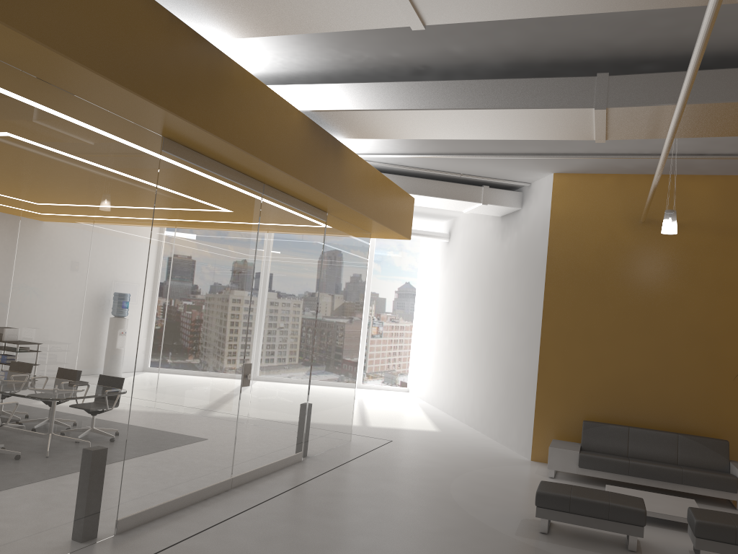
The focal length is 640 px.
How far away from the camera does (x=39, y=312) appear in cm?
431

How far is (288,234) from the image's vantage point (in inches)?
299

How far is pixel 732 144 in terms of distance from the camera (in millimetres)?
7906

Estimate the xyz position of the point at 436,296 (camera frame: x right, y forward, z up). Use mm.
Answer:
(1690, 16028, -497)

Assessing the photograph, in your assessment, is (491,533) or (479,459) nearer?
(491,533)

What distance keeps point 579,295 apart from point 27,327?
25.7ft

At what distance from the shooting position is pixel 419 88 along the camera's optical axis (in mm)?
6356

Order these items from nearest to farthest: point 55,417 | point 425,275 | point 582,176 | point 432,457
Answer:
point 55,417
point 432,457
point 582,176
point 425,275

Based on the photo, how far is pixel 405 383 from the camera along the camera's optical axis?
58.3 ft

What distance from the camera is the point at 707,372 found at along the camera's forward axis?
9132 millimetres

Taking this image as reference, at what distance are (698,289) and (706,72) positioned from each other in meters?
4.66

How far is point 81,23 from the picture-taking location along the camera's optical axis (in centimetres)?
385

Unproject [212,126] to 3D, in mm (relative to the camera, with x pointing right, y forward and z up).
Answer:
(-1267, 5167, 1215)

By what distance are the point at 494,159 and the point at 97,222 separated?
6405 mm

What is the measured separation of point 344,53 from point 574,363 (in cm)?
599

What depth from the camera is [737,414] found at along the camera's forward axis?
896 centimetres

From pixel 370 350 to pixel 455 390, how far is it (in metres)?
4.28

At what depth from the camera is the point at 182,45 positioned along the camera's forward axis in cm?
475

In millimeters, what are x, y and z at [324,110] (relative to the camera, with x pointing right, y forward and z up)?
(-464, 6696, 1740)

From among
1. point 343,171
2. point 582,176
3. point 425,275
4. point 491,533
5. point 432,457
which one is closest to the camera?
point 491,533

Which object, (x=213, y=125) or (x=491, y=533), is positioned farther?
(x=491, y=533)

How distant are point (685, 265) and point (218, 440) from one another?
277 inches

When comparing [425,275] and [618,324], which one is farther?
[425,275]
